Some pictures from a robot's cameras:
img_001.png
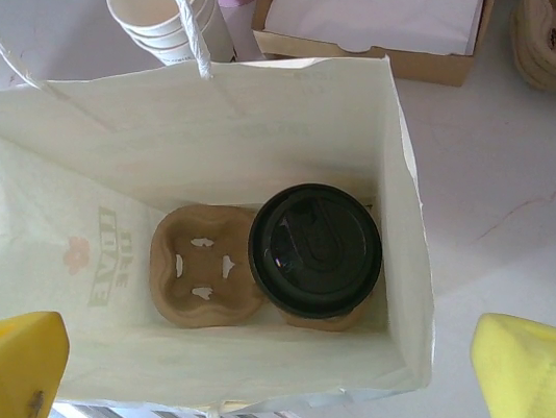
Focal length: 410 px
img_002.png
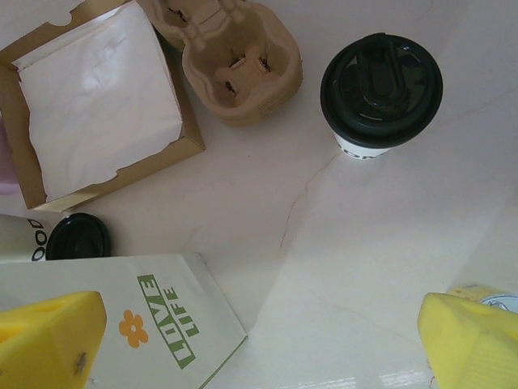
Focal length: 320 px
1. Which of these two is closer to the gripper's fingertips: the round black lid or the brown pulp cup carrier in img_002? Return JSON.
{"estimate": "round black lid"}
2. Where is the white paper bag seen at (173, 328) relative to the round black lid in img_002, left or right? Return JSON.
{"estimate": "left"}
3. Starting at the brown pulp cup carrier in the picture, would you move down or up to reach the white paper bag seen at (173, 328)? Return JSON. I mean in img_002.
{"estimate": "down"}
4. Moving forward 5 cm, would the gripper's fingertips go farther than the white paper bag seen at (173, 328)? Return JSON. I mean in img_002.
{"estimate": false}
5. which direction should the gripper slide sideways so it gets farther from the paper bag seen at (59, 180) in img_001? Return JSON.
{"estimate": "right"}
